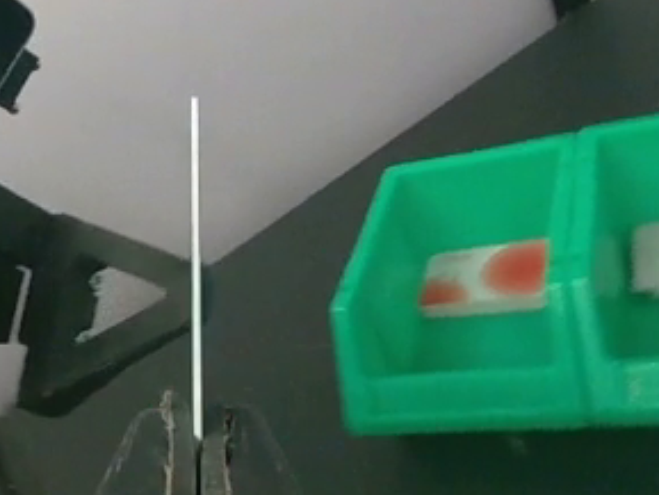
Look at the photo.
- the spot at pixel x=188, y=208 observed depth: 79.3cm.
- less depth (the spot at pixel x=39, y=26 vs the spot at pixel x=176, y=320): The spot at pixel x=176, y=320.
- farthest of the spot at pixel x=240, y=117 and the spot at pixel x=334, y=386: The spot at pixel x=240, y=117.
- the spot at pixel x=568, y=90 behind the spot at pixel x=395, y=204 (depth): 18.1cm.
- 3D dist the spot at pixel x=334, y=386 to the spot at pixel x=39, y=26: 36.5cm.
